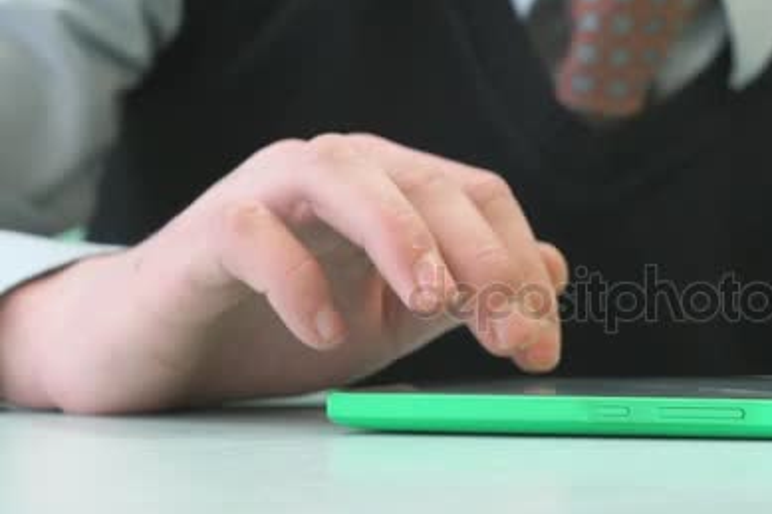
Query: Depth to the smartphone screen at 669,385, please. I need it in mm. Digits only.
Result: 634
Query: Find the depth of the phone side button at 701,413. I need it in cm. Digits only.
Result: 59.2
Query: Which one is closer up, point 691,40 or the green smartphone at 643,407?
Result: green smartphone at 643,407
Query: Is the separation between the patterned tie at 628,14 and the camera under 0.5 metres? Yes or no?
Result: no
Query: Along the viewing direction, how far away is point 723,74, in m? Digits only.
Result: 0.965
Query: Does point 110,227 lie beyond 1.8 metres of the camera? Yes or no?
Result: no
